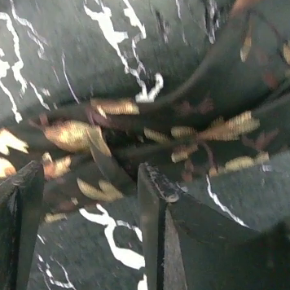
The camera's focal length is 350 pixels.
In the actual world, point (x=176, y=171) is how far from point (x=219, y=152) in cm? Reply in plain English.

I get 2.4 cm.

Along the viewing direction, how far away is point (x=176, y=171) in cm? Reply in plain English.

Looks like 18.7 cm.

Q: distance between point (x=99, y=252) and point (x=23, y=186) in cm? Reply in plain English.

Estimated: 13.0 cm.

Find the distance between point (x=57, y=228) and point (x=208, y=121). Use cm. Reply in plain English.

Approximately 11.9 cm.

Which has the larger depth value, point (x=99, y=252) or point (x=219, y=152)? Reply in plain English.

Point (x=99, y=252) is deeper.

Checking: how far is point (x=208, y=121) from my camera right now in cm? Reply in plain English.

17.2 cm or so.

